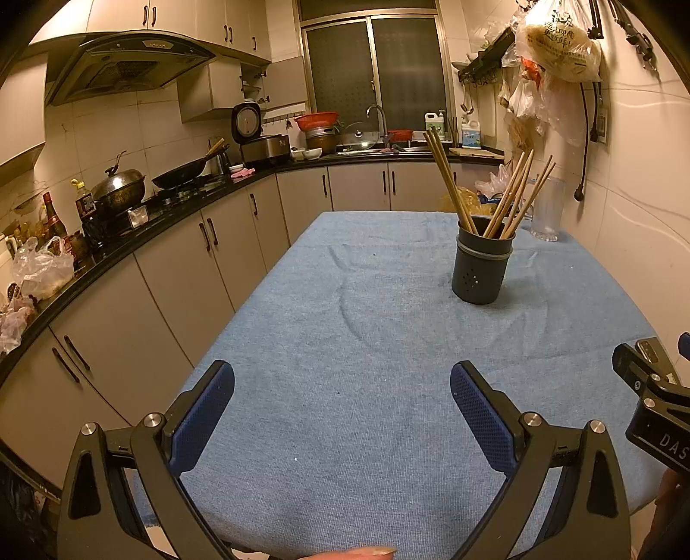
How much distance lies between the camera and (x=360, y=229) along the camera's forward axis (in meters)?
0.587

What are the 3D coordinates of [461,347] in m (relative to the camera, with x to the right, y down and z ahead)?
(0.133, 0.068, 0.271)

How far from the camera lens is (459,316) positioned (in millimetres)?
315

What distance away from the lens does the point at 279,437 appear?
0.660 feet

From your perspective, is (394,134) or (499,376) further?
(394,134)

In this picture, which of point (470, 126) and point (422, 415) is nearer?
point (422, 415)

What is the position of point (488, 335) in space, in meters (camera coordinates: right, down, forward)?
(0.174, 0.059, 0.279)

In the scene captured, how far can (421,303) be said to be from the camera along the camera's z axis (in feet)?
1.133

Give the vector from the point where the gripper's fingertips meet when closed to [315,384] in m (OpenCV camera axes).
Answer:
(-0.026, 0.063, 0.121)

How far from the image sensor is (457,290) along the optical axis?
0.348 m

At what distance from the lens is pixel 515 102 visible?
0.702 metres

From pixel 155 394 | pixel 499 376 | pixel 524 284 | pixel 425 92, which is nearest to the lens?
pixel 499 376

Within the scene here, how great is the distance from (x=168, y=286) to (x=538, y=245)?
3.718 feet

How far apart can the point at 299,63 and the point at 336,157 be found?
1.002 m

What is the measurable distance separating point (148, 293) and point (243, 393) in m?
0.748

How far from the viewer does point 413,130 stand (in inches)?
69.09

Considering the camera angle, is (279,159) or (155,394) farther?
(279,159)

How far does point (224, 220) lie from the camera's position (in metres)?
1.126

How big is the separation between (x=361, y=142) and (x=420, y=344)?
6.457 feet

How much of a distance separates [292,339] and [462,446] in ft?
0.723

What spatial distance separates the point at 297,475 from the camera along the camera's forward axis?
0.556ft

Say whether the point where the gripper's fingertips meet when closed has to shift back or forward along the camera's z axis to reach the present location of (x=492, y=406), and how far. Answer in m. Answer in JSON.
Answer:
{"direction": "back", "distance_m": 0.059}

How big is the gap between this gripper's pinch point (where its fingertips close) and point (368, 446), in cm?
11.5

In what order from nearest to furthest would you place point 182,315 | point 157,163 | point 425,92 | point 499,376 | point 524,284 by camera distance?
point 499,376
point 524,284
point 182,315
point 157,163
point 425,92

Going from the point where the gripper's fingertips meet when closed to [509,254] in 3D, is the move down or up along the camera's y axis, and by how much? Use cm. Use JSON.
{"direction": "up", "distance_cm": 7.5}

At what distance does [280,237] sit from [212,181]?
0.591 meters

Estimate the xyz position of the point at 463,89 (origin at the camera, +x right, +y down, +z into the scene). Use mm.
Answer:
(872, -1421, 1363)
